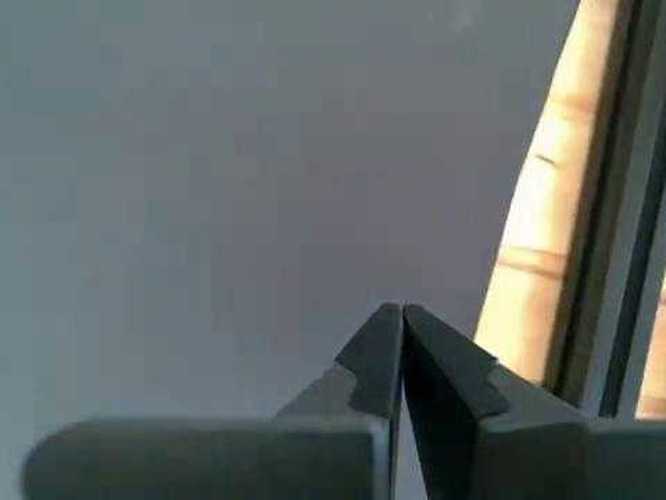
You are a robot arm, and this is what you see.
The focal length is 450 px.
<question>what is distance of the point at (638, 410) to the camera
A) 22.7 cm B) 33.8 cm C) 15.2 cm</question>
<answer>C</answer>
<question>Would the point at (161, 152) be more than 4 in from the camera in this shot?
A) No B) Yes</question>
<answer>B</answer>
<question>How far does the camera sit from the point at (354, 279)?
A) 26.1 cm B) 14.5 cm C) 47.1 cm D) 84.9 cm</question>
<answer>B</answer>
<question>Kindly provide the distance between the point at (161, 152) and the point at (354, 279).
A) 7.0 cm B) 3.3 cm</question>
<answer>A</answer>
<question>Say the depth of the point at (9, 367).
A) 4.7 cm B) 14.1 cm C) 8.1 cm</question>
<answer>B</answer>
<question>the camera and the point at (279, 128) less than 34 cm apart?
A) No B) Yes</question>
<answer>B</answer>
